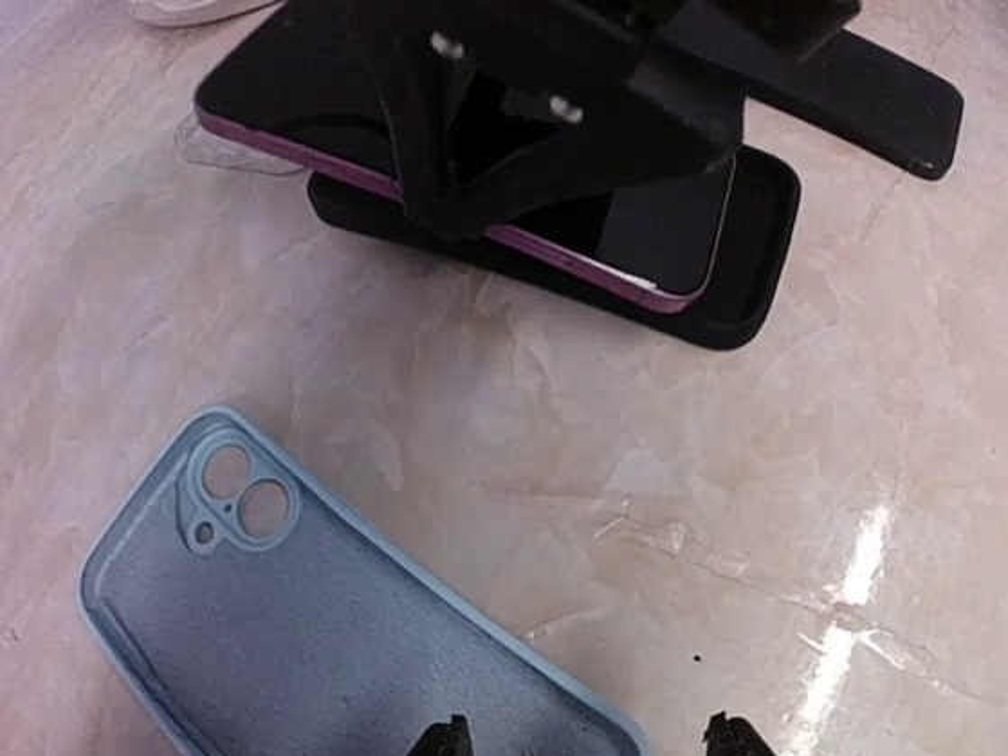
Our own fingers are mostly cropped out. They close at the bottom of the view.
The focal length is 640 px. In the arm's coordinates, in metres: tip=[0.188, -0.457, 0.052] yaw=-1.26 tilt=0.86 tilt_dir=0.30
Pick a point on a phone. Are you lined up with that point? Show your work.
Phone: at (291, 94)
Spot straight below the gripper: (585, 734)
Gap right in the image ~ -0.070 m
Gap up in the image ~ 0.140 m
Image right, in the arm's axes = (cos(yaw), sin(yaw)) = (cos(-1.26), sin(-1.26)) = (0.306, -0.952)
Image up, in the arm's axes = (-sin(yaw), cos(yaw)) = (0.952, 0.306)
Move = gap right * image right + gap up * image up = -0.070 * (0.306, -0.952) + 0.140 * (0.952, 0.306) = (0.112, 0.109) m
Target = tip + move = (0.188, -0.457) + (0.112, 0.109) = (0.300, -0.348) m
Distance to move = sqrt(0.112**2 + 0.109**2) = 0.156 m
Lined up (within 0.02 m)? 0.156 >= 0.02, so no
